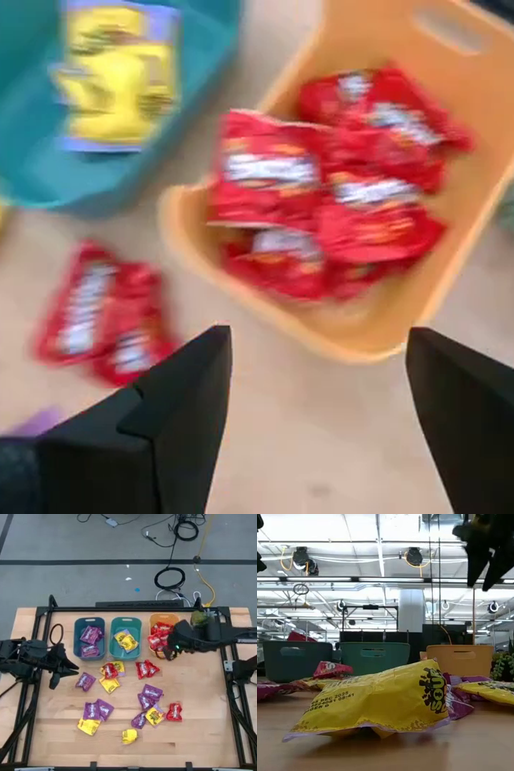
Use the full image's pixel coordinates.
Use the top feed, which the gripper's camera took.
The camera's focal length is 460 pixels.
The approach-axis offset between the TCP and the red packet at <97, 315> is 15 cm.
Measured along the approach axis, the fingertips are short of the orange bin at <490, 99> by 21 cm.
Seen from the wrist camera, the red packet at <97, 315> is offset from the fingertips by 12 cm to the left.
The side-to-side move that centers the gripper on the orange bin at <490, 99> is 12 cm to the right.
